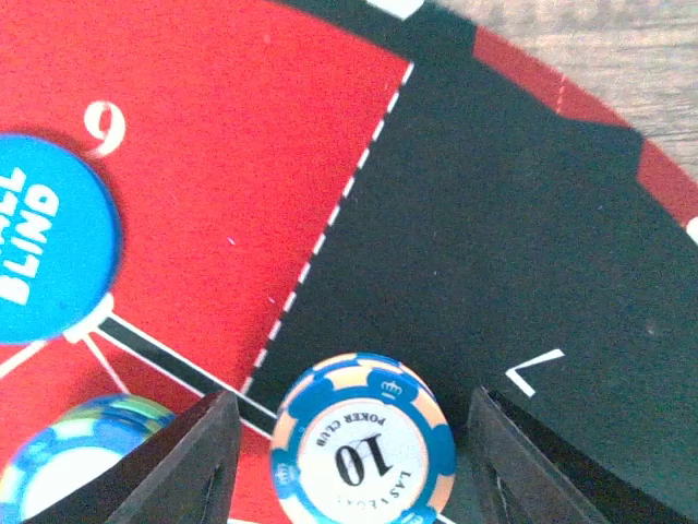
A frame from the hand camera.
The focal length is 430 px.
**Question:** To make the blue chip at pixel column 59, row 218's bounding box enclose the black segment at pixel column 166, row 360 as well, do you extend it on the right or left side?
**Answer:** right

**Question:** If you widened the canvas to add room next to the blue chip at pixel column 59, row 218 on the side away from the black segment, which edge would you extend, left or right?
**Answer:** left

